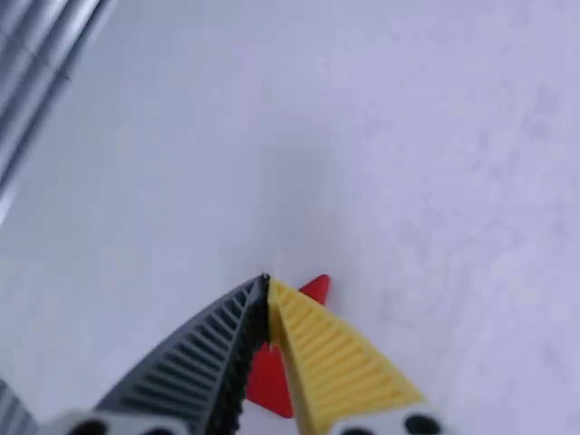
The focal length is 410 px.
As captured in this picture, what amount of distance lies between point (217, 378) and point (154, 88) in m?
0.296

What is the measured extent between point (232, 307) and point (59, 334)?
0.763ft

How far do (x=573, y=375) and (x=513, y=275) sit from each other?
41mm

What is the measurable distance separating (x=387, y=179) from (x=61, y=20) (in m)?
0.356

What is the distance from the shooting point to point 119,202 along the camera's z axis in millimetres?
304

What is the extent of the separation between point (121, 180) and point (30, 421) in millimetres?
176

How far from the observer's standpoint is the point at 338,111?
23.9 cm

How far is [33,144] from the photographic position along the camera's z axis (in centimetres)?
39.0

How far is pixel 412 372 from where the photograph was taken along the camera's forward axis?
0.174 m

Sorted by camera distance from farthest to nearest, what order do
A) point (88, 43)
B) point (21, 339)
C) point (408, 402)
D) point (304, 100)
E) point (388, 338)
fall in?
point (88, 43)
point (21, 339)
point (304, 100)
point (388, 338)
point (408, 402)

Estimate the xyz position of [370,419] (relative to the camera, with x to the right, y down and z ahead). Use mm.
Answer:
(15, 37, 76)

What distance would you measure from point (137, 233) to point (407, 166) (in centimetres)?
18.6

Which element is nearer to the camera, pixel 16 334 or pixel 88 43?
pixel 16 334

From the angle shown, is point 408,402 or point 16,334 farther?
point 16,334

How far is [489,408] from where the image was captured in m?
0.157

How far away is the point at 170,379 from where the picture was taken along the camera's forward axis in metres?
0.086

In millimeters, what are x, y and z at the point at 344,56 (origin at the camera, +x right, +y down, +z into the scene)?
(34, -99, 251)

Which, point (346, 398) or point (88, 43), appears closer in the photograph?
point (346, 398)

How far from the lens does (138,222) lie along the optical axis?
288mm

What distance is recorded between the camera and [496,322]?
16.5cm

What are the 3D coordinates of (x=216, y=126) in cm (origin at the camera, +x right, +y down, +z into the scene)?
(-5.1, -6.4, 28.3)

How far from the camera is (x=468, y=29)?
0.715 feet

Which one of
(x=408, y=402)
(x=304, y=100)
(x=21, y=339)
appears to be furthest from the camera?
(x=21, y=339)
